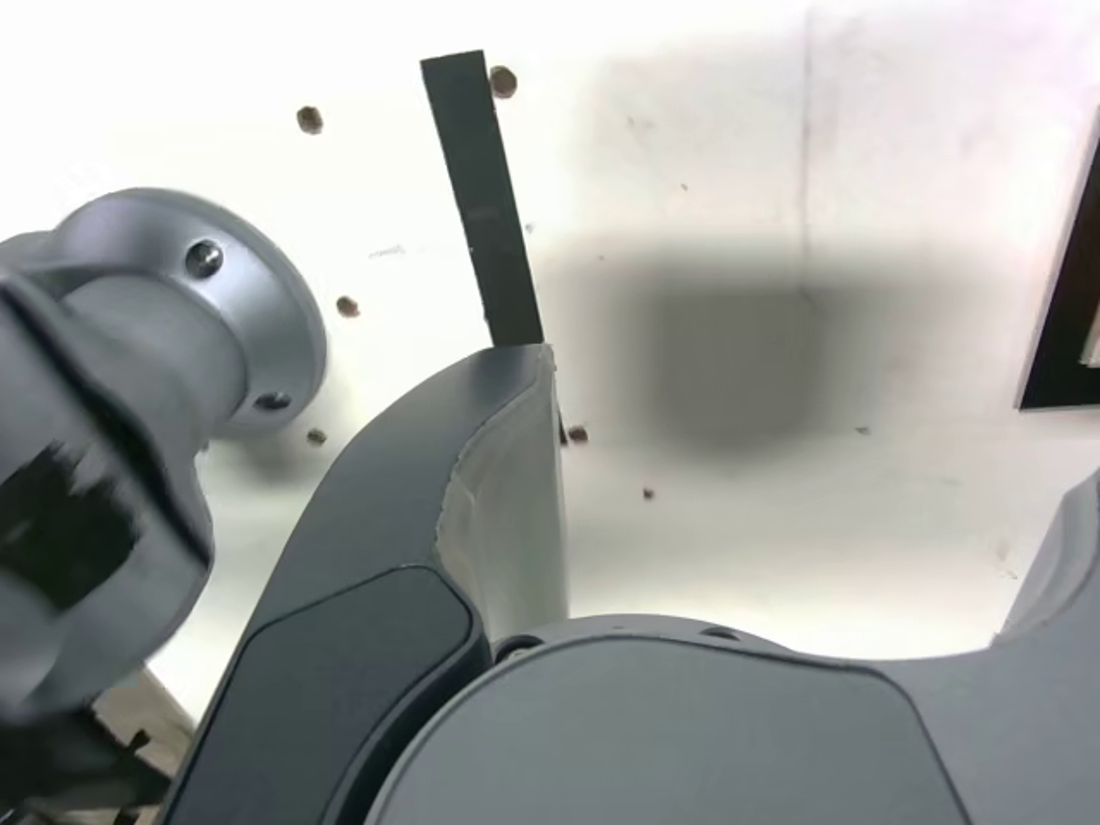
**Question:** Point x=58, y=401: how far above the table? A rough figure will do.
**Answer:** 0.09 m

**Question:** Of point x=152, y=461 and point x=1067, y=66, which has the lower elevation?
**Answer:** point x=1067, y=66

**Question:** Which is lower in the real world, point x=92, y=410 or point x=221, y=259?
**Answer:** point x=221, y=259

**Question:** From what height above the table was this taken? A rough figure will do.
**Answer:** 0.22 m

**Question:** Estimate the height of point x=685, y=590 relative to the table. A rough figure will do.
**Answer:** 0.00 m

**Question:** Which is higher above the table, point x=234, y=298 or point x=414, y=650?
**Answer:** point x=414, y=650

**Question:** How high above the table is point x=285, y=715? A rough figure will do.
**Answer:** 0.19 m

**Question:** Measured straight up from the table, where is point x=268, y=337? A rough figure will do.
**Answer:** 0.02 m

